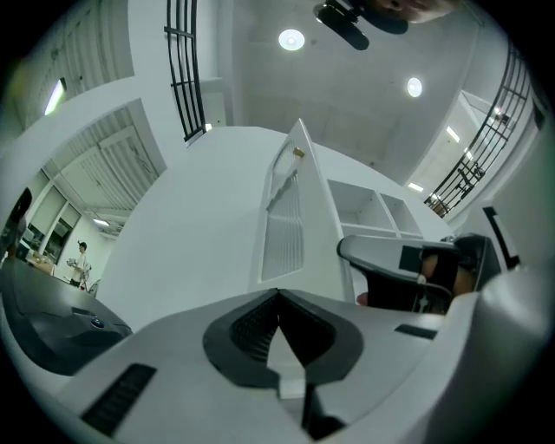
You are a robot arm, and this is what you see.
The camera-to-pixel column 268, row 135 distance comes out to 1.71 m.
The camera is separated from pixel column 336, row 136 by 3.87 m.
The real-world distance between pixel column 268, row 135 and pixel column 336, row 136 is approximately 3.53 m.
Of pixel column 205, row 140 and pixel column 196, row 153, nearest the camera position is pixel column 196, row 153.
